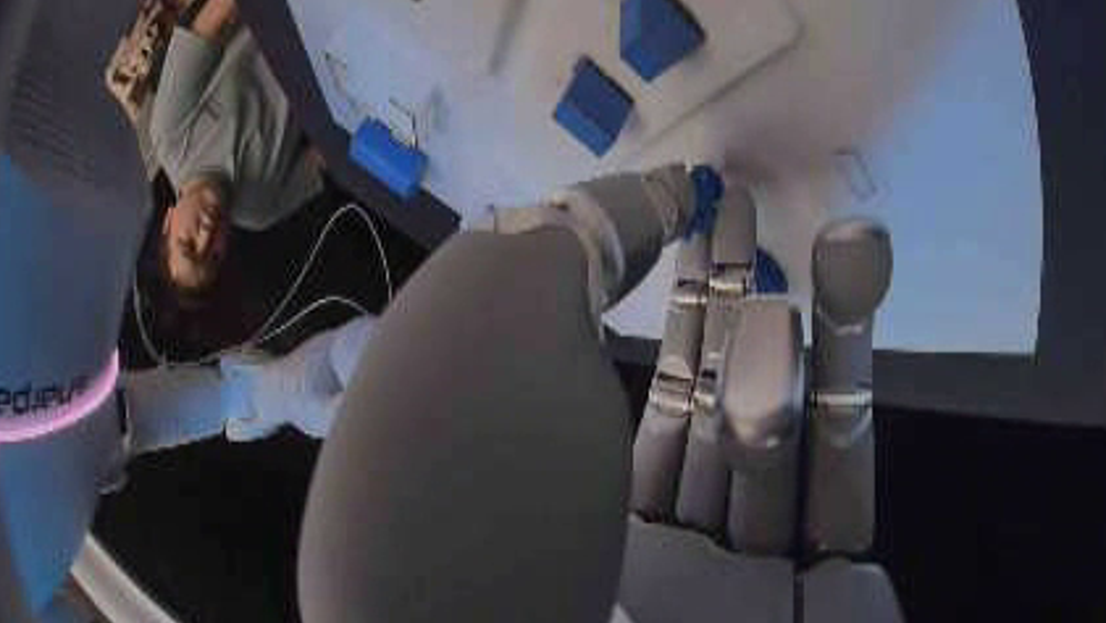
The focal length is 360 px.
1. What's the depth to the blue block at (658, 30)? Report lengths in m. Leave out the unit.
0.075
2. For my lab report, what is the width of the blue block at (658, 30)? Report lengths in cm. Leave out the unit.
1.9
